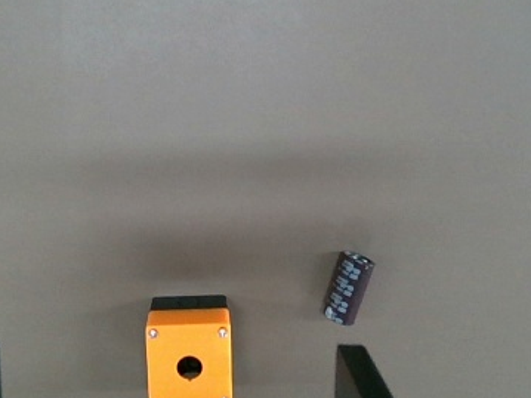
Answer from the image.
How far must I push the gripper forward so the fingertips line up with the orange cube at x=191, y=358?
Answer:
32.1 centimetres
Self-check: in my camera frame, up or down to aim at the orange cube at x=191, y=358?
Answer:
Down
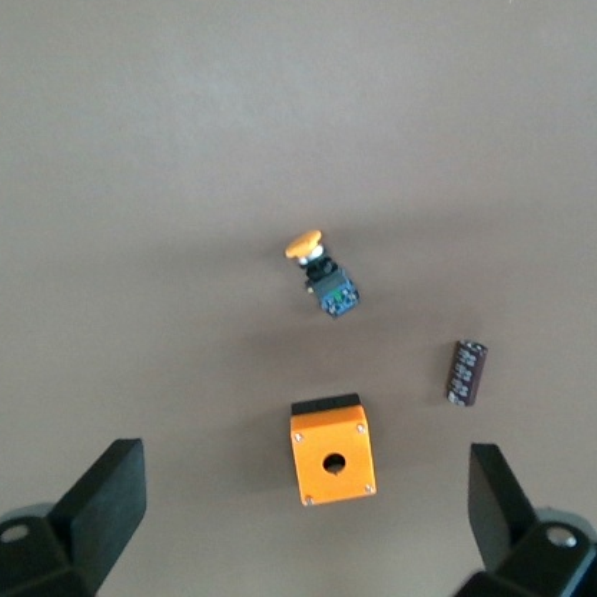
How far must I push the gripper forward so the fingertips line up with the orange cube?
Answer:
34.0 centimetres
